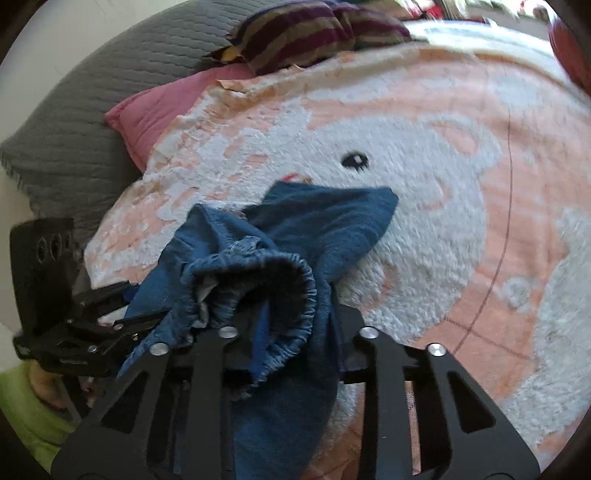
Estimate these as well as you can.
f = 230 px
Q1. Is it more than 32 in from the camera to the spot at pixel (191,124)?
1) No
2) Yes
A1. 1)

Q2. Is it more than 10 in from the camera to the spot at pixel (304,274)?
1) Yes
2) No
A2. 2)

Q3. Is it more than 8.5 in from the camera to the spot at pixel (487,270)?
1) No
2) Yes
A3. 1)

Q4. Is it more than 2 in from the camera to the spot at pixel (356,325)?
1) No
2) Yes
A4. 2)

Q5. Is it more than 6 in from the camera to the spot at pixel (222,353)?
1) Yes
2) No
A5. 2)

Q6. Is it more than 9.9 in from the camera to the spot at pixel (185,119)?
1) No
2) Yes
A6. 2)

